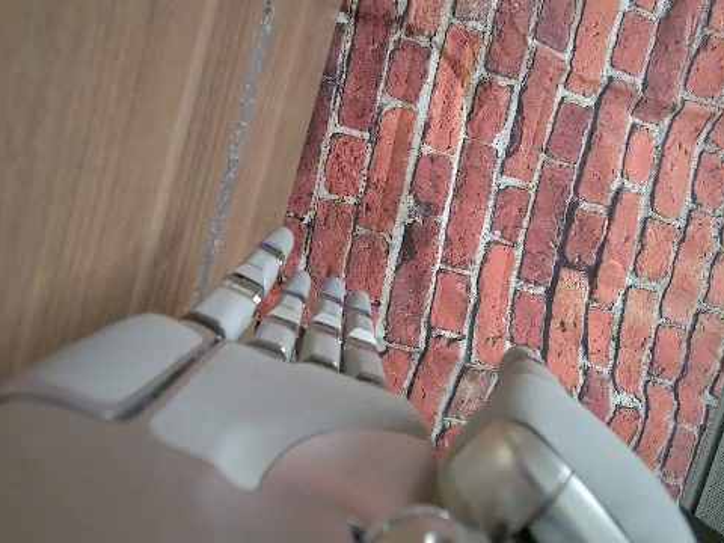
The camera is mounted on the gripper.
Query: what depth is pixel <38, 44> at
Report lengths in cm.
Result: Approx. 10.0 centimetres
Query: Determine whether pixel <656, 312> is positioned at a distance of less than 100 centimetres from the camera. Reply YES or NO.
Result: YES
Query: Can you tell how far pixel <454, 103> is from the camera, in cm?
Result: Approx. 53.8 centimetres
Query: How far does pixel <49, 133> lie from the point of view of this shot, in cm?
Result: Approx. 11.0 centimetres
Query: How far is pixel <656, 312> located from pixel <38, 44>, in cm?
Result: Approx. 78.8 centimetres
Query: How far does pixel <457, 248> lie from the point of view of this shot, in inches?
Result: Approx. 21.2 inches
